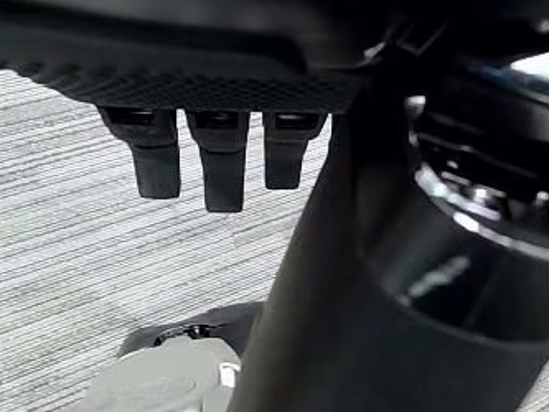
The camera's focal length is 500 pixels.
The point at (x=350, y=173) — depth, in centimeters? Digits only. 7
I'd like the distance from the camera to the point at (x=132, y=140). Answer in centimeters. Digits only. 15
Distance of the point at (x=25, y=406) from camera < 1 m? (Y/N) Y
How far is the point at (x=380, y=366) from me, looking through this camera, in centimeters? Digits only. 7
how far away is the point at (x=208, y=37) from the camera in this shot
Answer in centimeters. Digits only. 6
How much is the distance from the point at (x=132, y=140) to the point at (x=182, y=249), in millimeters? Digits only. 452
